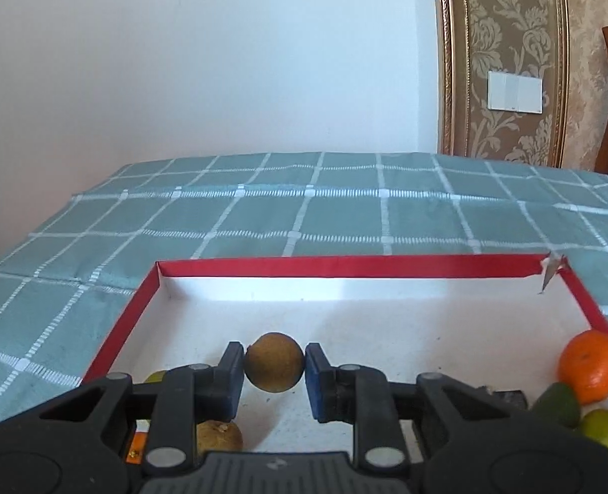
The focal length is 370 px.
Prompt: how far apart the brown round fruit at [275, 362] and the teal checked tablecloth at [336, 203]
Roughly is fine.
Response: roughly 322 millimeters

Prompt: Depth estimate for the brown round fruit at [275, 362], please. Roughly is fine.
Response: roughly 132 millimeters

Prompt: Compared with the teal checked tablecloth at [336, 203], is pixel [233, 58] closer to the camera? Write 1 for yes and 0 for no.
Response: 0

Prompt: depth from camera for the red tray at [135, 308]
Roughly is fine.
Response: roughly 237 millimeters

